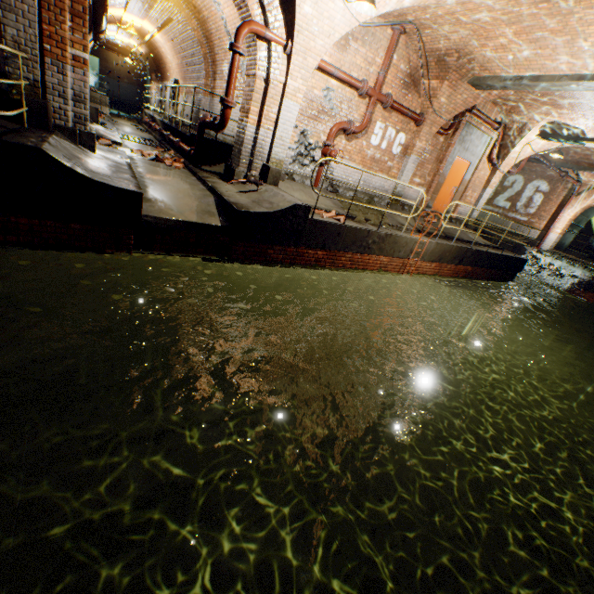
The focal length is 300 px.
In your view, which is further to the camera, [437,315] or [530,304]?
[530,304]

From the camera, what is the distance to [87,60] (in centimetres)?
548

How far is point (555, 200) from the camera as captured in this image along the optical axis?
18.5 m

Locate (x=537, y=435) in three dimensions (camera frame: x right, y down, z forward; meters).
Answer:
(8.86, 5.10, 10.92)

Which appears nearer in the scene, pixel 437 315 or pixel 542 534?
pixel 542 534

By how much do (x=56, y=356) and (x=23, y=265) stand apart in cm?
193

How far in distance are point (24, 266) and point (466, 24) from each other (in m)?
10.1

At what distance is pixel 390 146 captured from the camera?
9625mm

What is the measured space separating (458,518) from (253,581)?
521 cm

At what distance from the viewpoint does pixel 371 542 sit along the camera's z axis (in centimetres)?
616

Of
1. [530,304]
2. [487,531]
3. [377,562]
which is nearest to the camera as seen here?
[377,562]

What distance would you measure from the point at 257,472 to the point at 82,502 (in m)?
3.23

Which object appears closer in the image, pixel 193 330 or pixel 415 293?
pixel 193 330

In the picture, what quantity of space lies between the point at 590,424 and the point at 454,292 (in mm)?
8621

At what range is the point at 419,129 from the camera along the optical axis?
380 inches

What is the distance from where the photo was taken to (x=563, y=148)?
13148 millimetres

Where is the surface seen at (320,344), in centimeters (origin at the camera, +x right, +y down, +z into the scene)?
(76, 154, 955)

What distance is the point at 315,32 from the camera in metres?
6.53

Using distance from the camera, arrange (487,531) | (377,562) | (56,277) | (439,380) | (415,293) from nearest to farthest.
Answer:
(56,277), (377,562), (487,531), (415,293), (439,380)

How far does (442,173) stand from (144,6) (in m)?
13.8

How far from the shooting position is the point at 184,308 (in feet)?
22.0

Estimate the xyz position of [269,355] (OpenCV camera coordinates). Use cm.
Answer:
(-80, 171, 863)

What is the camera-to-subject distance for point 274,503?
6273mm
